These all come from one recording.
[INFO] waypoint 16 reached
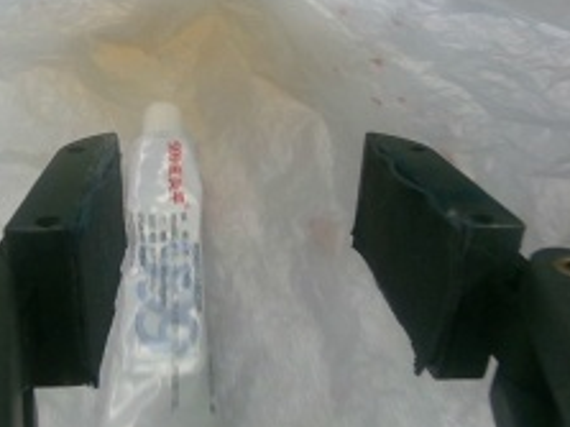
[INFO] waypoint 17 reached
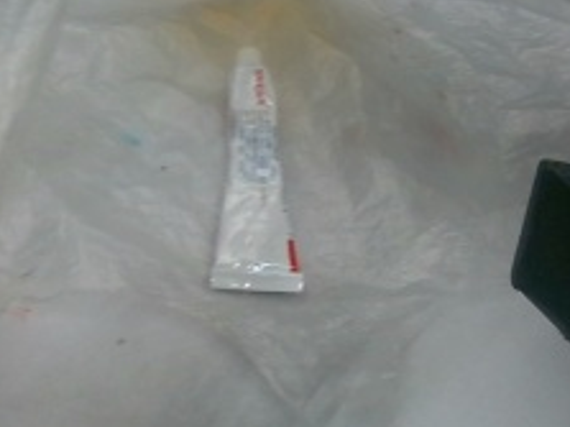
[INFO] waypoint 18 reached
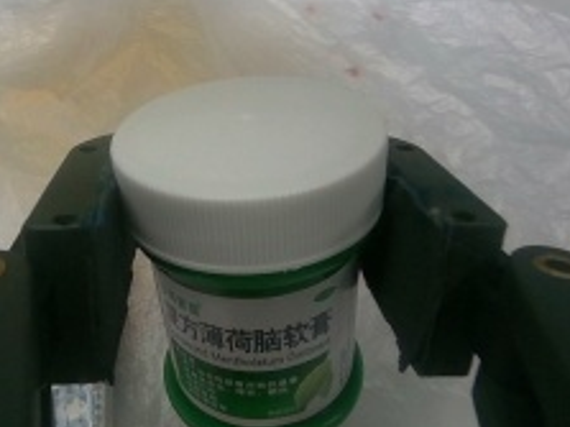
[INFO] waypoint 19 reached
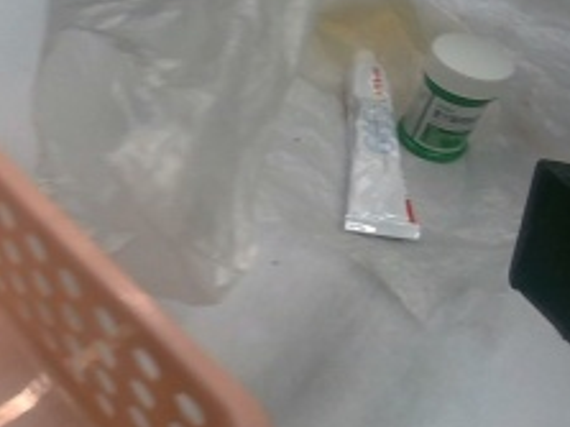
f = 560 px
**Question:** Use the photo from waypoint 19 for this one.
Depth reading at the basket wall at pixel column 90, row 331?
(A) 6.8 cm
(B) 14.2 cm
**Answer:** (B) 14.2 cm

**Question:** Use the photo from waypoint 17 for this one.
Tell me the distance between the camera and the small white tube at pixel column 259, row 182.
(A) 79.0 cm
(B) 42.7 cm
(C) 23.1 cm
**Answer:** (C) 23.1 cm

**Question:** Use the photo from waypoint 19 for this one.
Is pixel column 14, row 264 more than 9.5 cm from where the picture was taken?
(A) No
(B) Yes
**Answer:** (B) Yes

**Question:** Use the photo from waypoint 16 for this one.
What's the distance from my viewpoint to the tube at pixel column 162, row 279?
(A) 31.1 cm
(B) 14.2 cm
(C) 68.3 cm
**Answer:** (B) 14.2 cm

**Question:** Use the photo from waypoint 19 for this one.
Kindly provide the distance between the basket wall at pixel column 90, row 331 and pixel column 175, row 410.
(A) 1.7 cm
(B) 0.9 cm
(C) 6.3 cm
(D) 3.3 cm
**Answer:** (D) 3.3 cm

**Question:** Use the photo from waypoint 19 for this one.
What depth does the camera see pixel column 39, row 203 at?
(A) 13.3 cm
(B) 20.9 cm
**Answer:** (A) 13.3 cm

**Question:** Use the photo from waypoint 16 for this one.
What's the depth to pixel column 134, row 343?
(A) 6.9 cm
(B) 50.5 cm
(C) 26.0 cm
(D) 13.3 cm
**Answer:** (D) 13.3 cm

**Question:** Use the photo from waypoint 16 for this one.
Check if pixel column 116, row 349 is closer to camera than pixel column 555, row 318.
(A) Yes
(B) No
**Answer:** (B) No

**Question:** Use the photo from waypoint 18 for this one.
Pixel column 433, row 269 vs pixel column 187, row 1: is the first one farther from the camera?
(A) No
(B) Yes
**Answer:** (A) No

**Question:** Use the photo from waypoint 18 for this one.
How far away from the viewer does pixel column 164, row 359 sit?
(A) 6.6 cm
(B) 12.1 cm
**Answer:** (B) 12.1 cm

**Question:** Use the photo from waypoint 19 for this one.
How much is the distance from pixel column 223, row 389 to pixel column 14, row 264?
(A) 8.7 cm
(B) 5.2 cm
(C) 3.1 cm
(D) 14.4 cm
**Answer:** (A) 8.7 cm

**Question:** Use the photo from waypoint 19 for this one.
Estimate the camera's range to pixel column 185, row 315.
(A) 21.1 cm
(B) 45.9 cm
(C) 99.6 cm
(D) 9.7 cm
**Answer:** (A) 21.1 cm

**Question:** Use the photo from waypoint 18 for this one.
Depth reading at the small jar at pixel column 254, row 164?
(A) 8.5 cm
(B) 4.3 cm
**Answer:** (A) 8.5 cm

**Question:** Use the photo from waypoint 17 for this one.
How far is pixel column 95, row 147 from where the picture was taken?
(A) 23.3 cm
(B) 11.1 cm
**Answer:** (A) 23.3 cm

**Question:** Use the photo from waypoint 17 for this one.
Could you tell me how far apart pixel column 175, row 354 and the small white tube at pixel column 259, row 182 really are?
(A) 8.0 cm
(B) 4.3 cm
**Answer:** (A) 8.0 cm

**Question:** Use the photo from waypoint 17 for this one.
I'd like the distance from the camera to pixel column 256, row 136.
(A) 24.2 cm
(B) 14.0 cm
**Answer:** (A) 24.2 cm

